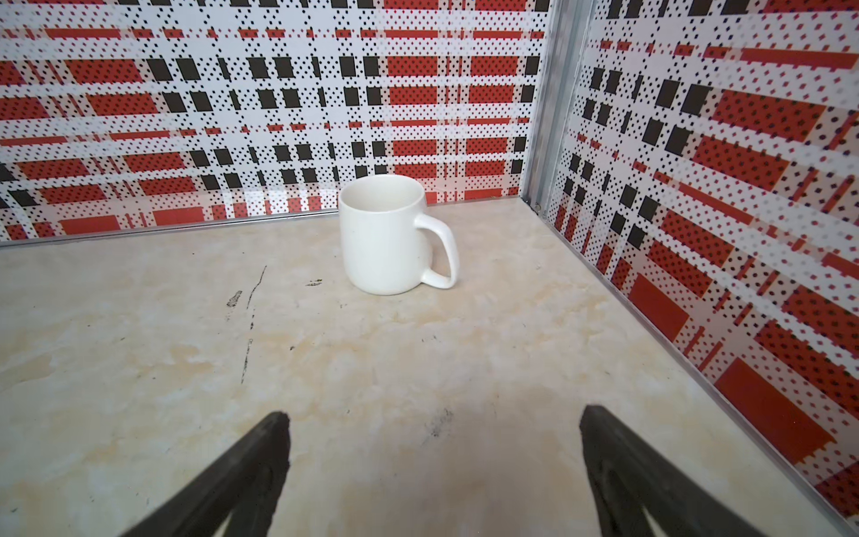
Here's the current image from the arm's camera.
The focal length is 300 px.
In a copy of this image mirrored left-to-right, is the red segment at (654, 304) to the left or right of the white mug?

Left

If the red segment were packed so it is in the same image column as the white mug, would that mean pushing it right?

No

